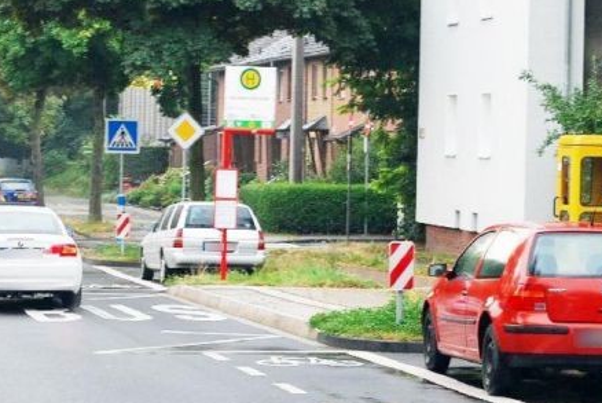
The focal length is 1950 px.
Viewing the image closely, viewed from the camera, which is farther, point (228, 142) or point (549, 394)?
point (228, 142)

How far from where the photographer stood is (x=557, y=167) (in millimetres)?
35474

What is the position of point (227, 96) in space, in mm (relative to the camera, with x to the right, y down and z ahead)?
(-1487, -2115, 39650)

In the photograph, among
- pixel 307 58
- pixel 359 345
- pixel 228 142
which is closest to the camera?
pixel 359 345

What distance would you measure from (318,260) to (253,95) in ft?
12.2

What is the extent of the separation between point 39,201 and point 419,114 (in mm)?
32926

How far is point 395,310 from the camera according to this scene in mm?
23509

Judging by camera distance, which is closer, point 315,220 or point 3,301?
point 3,301

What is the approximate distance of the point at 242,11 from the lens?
44.4 metres

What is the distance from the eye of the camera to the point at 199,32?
43.7 m

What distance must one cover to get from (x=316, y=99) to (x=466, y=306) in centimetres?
6202

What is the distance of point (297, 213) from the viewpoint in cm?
6002

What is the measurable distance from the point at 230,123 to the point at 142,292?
21.4ft

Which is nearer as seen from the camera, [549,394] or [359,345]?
[549,394]

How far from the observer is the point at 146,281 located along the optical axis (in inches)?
1459

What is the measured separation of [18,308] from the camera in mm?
28393

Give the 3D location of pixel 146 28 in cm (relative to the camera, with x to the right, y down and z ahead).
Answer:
(-341, -383, 4338)

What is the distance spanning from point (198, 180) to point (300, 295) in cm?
1642

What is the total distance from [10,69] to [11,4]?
474 inches

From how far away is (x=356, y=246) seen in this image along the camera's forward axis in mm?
46320

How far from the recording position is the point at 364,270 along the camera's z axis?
38991mm

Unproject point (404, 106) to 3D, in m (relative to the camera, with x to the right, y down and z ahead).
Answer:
(2.62, -2.40, 49.26)

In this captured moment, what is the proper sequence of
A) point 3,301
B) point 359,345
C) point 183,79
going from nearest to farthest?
point 359,345
point 3,301
point 183,79
